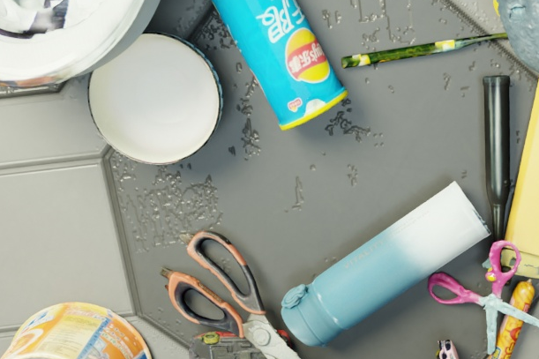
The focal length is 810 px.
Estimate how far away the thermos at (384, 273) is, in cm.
80.7
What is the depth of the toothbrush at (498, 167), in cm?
80.6
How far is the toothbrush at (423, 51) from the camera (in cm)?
77.4
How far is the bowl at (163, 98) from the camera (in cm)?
74.2
